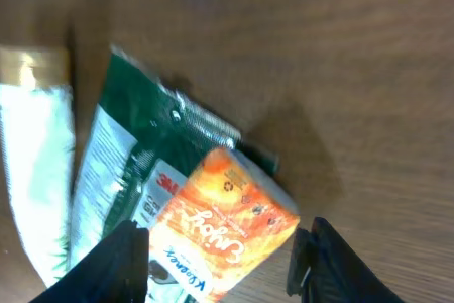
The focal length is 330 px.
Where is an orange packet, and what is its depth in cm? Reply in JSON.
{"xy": [227, 220], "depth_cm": 15.6}
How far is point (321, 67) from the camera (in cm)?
15.3
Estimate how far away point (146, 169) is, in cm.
21.4
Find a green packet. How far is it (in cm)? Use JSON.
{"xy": [155, 131], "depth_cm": 21.1}
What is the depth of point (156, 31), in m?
0.210
